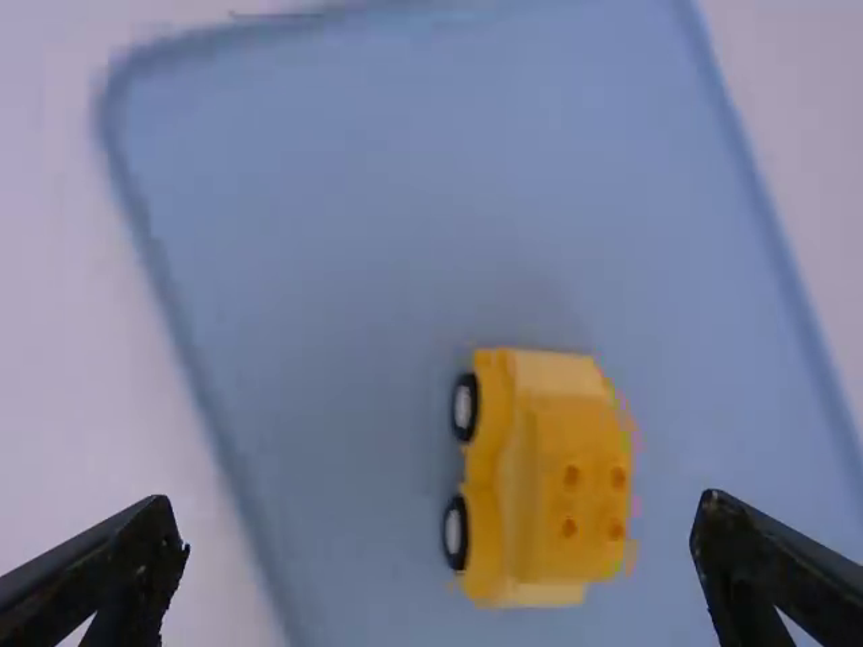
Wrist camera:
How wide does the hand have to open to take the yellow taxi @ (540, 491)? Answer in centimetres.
Approx. 5.9 centimetres.
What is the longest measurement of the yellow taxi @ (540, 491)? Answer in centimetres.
Approx. 9.0 centimetres.
